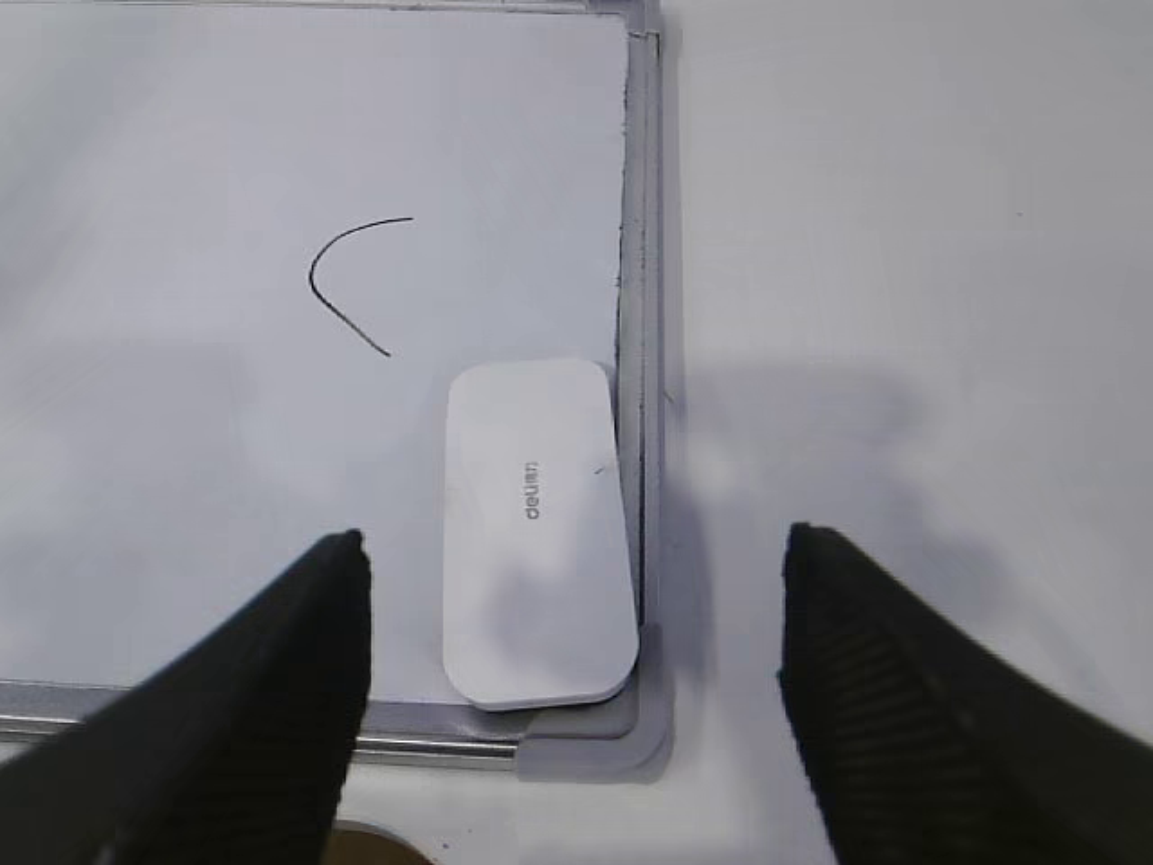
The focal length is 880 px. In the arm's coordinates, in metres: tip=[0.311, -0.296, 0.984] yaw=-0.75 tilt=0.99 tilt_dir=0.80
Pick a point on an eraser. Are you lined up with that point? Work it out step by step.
Eraser: pixel (539, 530)
Spot straight below the gripper: (547, 805)
Error right in the image ≈ -0.004 m
Error up in the image ≈ 0.080 m
Image right, in the arm's axes = (cos(yaw), sin(yaw)) = (cos(-0.75), sin(-0.75)) = (0.732, -0.682)
Image up, in the arm's axes = (-sin(yaw), cos(yaw)) = (0.682, 0.732)
Move = error right * image right + error up * image up = -0.004 * (0.732, -0.682) + 0.080 * (0.682, 0.732) = (0.052, 0.061) m
Target = tip + move = (0.311, -0.296) + (0.052, 0.061) = (0.363, -0.235) m
Length of the move = sqrt(0.052^2 + 0.061^2) = 0.080 m
Lined up (within 0.02 m)? 0.080 >= 0.02, so no
